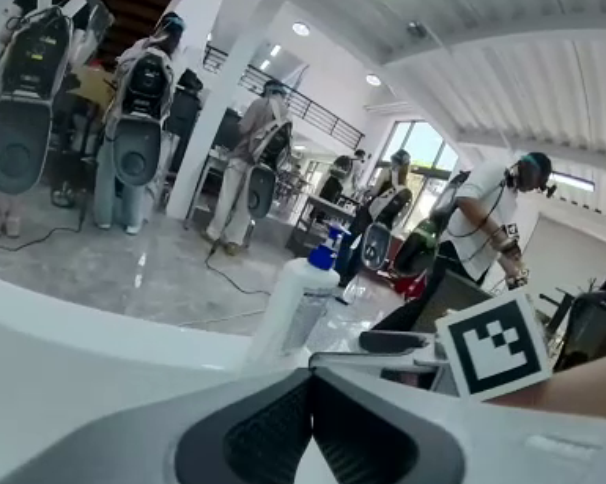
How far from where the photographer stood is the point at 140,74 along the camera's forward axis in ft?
3.756

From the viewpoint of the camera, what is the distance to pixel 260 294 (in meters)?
1.672

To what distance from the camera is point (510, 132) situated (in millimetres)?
2461

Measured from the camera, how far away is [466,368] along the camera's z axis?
5.47 inches

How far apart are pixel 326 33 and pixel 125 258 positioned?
3.011 m

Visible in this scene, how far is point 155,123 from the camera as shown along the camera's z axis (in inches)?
51.09

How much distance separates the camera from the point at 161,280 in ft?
4.235

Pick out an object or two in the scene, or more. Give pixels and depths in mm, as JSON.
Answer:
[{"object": "bottle", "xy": [290, 311], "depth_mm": 266}]

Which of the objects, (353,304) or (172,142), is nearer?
(172,142)

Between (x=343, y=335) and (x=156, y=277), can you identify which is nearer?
(x=156, y=277)

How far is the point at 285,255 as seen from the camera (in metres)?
2.768

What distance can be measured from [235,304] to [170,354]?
4.031 ft

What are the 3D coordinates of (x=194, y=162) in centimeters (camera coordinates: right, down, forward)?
(-106.4, -78.2, 218.3)

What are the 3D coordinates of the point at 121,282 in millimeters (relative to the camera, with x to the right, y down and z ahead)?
(-976, 206, 1106)

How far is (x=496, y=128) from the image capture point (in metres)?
2.583

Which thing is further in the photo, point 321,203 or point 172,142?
point 321,203

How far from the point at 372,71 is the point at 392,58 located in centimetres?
38.5

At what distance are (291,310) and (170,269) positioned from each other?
4.747ft
